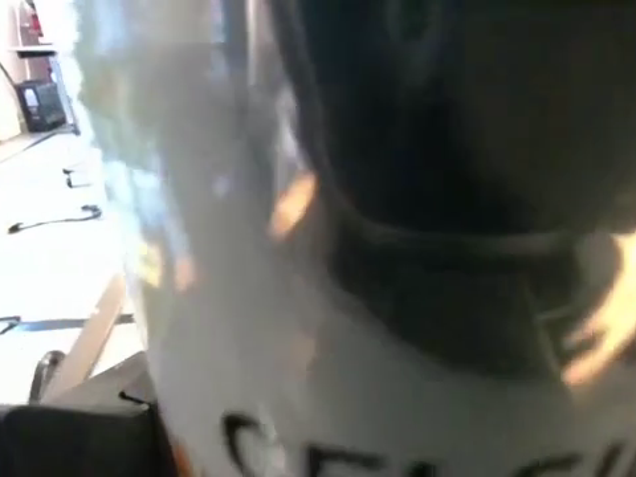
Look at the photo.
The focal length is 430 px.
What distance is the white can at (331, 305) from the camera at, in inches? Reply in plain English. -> The white can at (331, 305) is at a depth of 1.9 in.
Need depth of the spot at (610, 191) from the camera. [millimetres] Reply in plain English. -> Relative to the camera, the spot at (610, 191) sits at a depth of 45 mm.
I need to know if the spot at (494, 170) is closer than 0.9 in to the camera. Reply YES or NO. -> NO
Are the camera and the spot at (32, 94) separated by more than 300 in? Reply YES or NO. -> NO
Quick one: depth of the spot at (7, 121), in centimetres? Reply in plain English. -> The depth of the spot at (7, 121) is 484.1 cm.
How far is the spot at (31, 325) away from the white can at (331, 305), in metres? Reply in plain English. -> The Euclidean distance from the spot at (31, 325) to the white can at (331, 305) measures 2.204 m.
